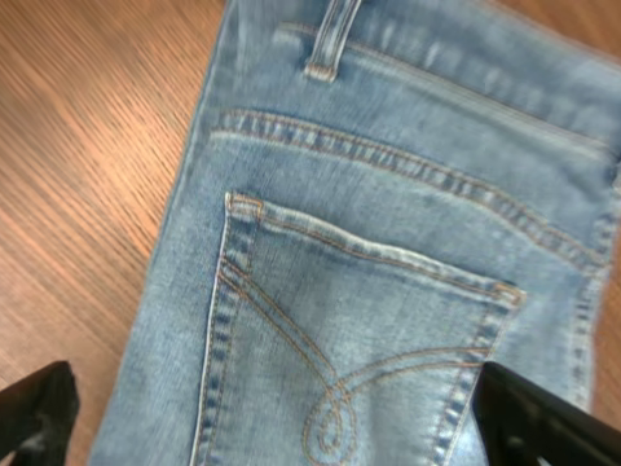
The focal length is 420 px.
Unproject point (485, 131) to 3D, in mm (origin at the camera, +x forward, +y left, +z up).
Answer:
(240, -97, 56)

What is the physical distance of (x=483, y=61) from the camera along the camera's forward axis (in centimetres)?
23.9

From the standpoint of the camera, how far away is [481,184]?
0.241m

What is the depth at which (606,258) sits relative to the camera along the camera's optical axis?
0.869ft

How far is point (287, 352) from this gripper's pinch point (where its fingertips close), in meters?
0.121

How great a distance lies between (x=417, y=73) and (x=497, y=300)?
0.439 feet

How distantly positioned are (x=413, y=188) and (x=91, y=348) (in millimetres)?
179

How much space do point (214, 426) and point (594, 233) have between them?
0.244 m

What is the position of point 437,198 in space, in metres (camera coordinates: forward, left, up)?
(0.233, -0.068, 0.019)

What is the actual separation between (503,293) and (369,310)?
0.082 metres

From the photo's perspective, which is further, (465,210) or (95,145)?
(465,210)

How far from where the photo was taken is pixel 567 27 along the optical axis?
0.834ft

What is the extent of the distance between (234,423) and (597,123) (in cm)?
26.8

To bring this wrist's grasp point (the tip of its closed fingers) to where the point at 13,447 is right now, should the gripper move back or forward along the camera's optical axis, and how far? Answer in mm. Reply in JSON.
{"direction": "back", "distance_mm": 25}

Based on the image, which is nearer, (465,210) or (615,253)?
(465,210)

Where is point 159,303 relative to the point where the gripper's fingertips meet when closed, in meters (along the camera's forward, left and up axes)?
(0.100, 0.064, 0.000)

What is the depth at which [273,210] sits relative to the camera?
20.9cm

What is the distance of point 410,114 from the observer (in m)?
0.228

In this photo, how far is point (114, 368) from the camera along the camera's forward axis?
190 mm

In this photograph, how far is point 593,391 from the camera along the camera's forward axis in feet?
0.866

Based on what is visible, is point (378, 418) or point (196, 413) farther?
point (378, 418)

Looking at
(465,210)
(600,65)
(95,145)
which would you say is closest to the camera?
(95,145)

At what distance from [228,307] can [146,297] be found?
0.039 meters

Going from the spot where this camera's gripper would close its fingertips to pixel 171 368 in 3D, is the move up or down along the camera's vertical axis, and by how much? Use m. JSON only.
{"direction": "down", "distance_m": 0.031}

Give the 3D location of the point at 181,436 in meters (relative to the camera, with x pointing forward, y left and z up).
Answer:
(0.199, 0.063, -0.099)

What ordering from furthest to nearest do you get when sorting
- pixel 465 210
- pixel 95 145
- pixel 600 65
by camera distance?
pixel 600 65, pixel 465 210, pixel 95 145

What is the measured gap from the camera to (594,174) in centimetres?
26.1
